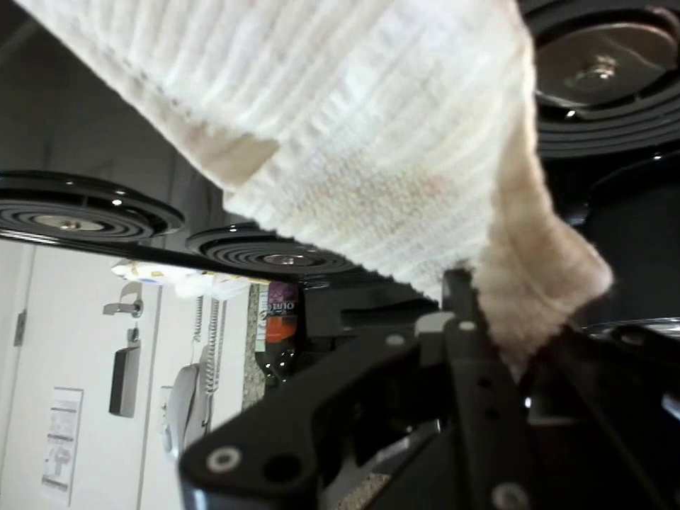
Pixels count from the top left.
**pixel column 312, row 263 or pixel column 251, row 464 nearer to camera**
pixel column 251, row 464

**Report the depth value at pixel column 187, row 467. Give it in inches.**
3.4

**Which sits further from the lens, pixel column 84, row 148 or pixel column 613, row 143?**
pixel column 84, row 148

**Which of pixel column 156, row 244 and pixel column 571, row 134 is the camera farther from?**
pixel column 156, row 244

